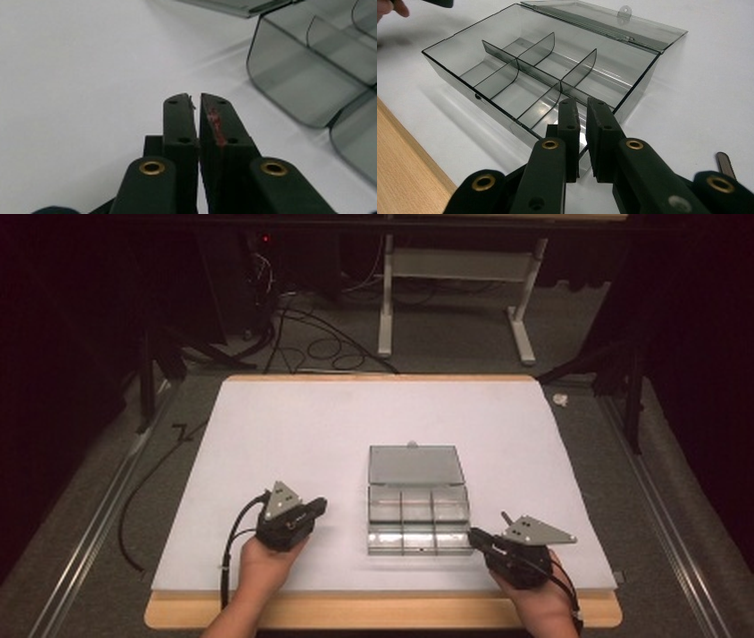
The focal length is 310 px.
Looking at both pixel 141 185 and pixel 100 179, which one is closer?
pixel 141 185

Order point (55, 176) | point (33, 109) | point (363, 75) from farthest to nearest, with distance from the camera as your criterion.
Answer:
point (363, 75) → point (33, 109) → point (55, 176)

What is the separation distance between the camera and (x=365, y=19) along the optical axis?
26.2 cm

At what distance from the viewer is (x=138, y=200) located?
0.196ft

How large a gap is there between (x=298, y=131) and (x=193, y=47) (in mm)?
89

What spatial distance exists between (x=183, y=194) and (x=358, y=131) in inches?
5.49

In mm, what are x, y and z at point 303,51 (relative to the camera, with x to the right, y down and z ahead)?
(57, -28, 156)

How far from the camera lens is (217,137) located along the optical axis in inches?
3.21

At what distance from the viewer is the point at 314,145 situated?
172 millimetres

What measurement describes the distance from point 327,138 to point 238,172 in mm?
116

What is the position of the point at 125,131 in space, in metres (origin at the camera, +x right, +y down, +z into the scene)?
(-0.034, 0.013, 0.161)

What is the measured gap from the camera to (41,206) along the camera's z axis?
130 mm

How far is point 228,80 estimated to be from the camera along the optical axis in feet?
0.643

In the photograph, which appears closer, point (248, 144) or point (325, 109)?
point (248, 144)

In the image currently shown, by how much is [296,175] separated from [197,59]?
0.474 feet

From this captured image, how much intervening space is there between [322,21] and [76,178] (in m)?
0.197

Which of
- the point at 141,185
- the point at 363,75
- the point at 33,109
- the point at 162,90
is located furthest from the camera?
the point at 363,75

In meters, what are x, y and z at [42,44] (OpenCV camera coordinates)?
(-0.098, -0.042, 0.198)

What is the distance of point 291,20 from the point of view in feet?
0.643

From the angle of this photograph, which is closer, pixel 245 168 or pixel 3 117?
pixel 245 168

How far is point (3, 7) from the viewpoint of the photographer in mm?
218

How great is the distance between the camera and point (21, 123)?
156 mm

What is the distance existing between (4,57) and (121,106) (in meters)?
0.086
